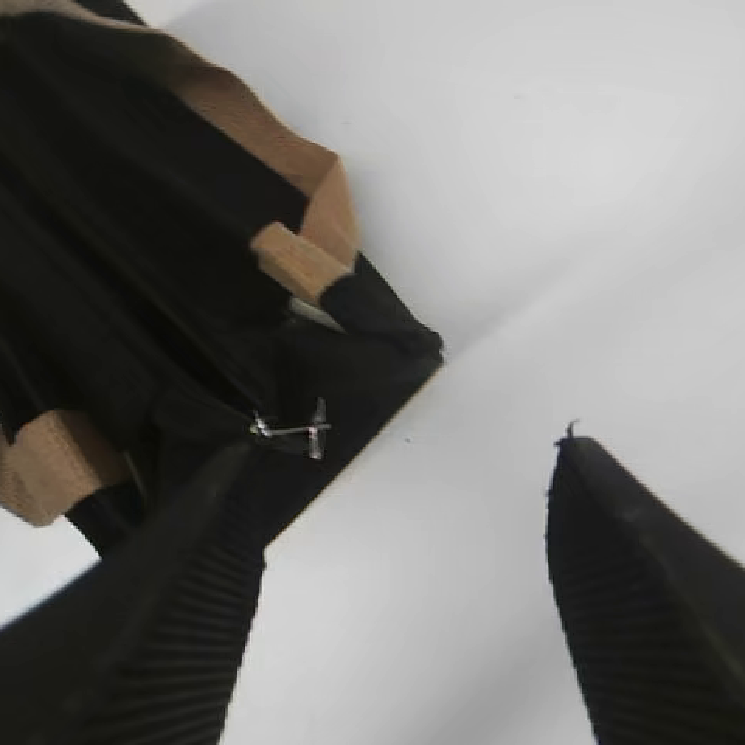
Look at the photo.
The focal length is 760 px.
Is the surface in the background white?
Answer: Yes, it's white.
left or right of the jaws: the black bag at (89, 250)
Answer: Left
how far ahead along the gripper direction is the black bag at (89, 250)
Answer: 22.9 centimetres
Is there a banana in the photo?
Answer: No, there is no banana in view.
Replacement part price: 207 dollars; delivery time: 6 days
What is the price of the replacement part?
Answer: The replacement part costs 207 dollars.
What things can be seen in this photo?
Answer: Black bag with tan straps, two black gripper fingers, white surface
